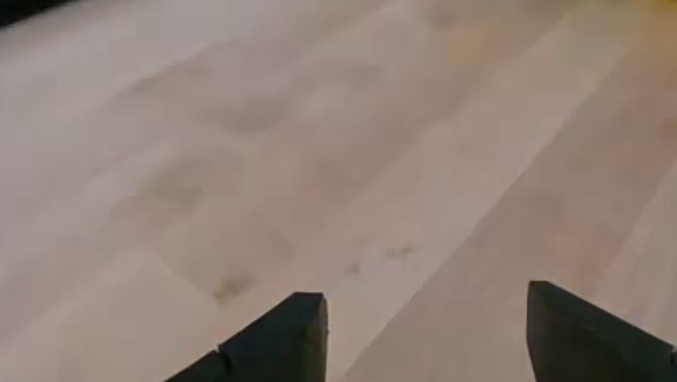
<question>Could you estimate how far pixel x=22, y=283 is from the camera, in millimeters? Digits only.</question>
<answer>189</answer>
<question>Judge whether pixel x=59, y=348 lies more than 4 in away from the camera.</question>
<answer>yep</answer>
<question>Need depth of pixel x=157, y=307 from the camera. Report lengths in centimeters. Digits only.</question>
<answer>17.8</answer>
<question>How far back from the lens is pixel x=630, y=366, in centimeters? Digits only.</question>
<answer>6.6</answer>
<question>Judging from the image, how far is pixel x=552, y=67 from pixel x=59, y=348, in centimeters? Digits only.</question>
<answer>24.8</answer>
